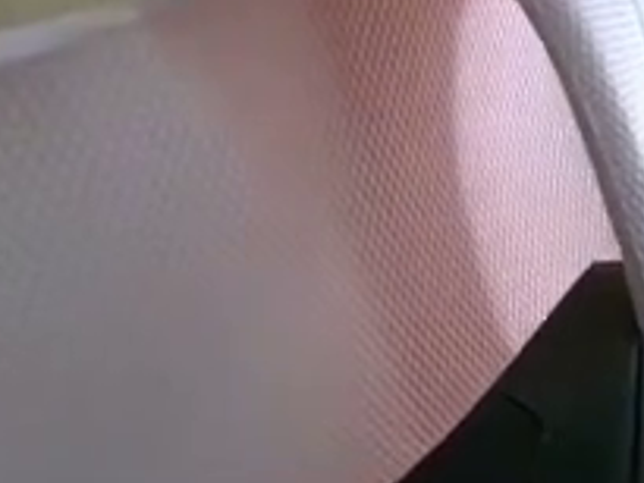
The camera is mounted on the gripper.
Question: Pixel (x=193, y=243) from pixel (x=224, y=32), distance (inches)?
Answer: roughly 1.0 in

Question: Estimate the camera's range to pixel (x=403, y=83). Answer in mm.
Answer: roughly 138 mm

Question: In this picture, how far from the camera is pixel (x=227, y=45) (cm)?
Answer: roughly 13.3 cm

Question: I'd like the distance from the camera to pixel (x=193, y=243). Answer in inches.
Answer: roughly 5.2 in

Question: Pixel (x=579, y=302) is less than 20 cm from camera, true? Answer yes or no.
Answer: yes

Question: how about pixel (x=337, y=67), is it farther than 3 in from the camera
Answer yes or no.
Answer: yes

